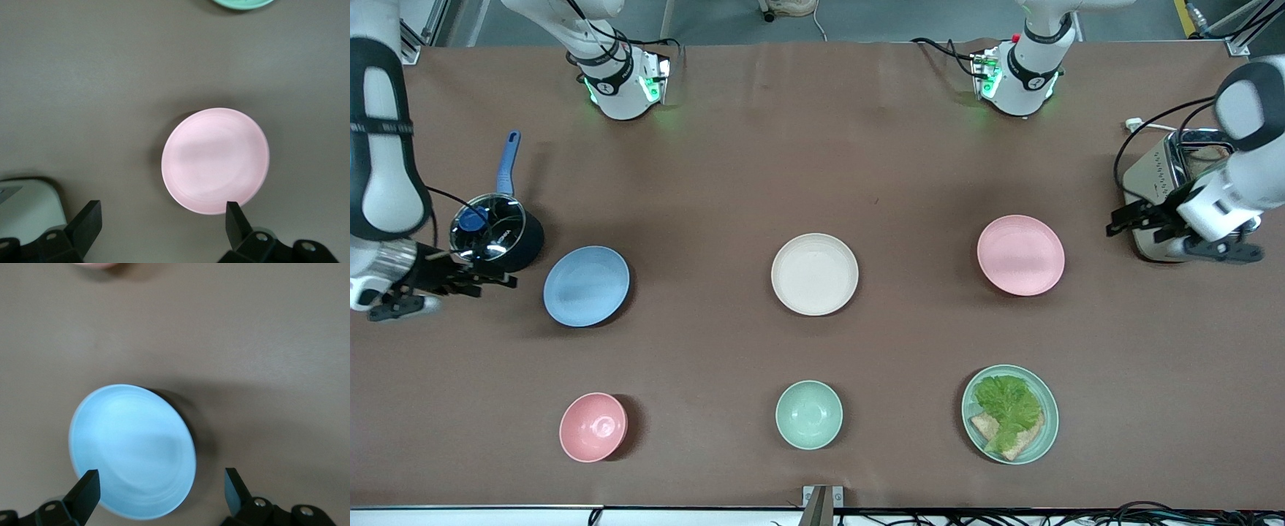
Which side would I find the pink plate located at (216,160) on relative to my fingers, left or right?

right

